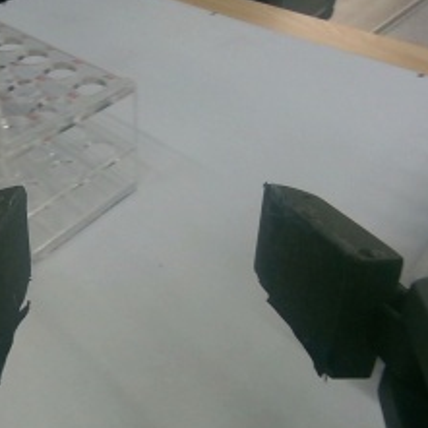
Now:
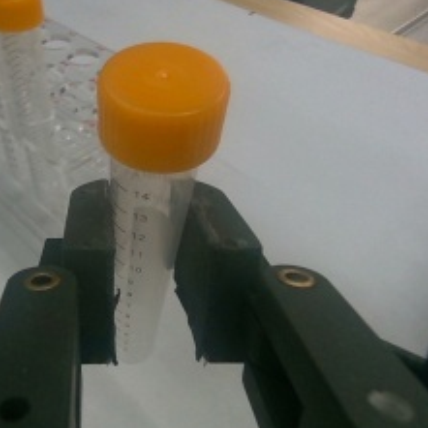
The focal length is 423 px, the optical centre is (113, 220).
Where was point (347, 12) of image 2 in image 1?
[327, 14]
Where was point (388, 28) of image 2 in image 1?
[367, 27]
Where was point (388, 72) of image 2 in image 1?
[342, 63]
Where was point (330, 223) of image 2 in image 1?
hidden
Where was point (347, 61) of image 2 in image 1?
[303, 53]
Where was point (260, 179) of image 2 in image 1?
[214, 167]
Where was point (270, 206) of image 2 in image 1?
[222, 192]
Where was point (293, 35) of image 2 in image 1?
[252, 32]
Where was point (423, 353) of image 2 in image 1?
hidden
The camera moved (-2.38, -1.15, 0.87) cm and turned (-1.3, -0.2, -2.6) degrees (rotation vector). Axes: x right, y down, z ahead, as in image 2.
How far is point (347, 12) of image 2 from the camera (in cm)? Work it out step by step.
In image 1: (327, 14)
Lens distortion: small
Without the rotation = (327, 14) rotated by (1.3, 0.2, 2.6) degrees = (341, 12)
Shift in x = 341 - 347 = -6 px, too small to triangulate
Estimated depth ≈ 176.4 cm
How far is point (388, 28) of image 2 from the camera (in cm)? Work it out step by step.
In image 1: (367, 27)
Lens distortion: small
Without the rotation = (367, 27) rotated by (1.3, 0.2, 2.6) degrees = (381, 27)
Shift in x = 381 - 388 = -7 px, too small to triangulate
Estimated depth ≈ 192.4 cm
